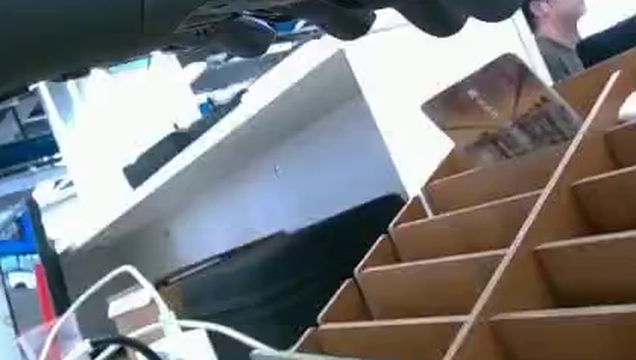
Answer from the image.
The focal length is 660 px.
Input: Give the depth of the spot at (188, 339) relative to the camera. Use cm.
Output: Maybe 42.0 cm.
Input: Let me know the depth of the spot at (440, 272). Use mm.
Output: The spot at (440, 272) sits about 216 mm away.
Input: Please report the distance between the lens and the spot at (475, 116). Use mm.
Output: Estimated at 236 mm.
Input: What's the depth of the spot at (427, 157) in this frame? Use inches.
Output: It's roughly 19.0 in from the lens.
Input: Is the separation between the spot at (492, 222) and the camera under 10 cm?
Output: no
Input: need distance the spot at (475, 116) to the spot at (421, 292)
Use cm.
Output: Somewhere around 6.6 cm.
